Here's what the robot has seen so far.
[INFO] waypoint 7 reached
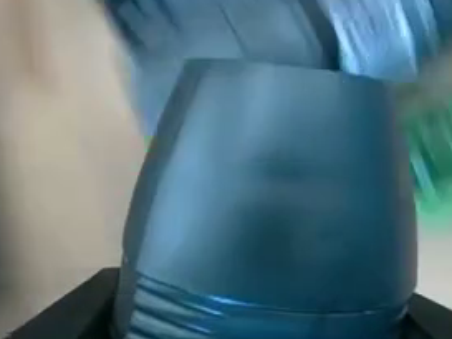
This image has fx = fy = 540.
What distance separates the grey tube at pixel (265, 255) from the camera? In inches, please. 2.8 inches
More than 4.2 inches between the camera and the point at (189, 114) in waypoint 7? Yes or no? No
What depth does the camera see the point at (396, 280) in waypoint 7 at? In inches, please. 3.0 inches
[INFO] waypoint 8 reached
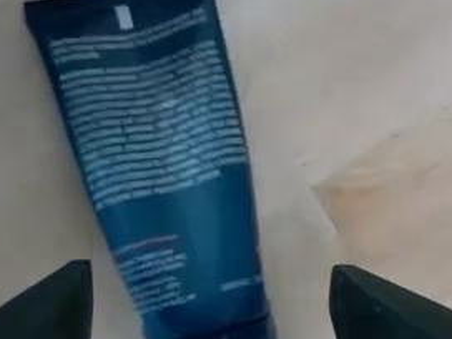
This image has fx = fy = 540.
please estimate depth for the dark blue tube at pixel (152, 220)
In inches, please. 4.4 inches
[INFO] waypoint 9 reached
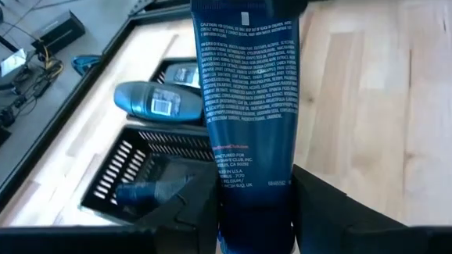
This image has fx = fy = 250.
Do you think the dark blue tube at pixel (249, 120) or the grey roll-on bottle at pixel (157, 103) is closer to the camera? The dark blue tube
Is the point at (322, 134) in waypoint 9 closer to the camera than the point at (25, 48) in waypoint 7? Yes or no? No
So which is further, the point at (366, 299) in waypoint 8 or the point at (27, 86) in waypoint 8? The point at (27, 86) in waypoint 8
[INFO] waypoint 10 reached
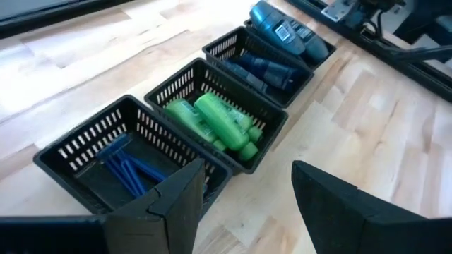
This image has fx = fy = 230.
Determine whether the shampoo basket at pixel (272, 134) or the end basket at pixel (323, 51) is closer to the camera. The shampoo basket
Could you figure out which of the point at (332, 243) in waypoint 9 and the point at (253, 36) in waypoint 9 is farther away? The point at (253, 36) in waypoint 9
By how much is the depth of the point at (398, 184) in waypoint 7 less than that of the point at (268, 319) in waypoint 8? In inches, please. 1.3 inches
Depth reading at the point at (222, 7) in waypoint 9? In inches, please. 3.5 inches
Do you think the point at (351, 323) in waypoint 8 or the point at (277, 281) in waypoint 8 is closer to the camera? The point at (351, 323) in waypoint 8
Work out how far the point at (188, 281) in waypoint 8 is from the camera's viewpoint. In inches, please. 4.3 inches
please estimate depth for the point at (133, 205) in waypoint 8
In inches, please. 4.5 inches
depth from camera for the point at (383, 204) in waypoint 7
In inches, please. 3.0 inches
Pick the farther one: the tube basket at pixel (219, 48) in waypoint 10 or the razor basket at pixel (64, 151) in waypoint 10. The tube basket
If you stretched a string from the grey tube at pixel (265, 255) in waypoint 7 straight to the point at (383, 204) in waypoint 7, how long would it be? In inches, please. 0.8 inches
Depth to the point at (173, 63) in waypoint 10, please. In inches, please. 15.4 inches
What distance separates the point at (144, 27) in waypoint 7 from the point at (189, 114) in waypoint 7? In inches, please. 4.8 inches
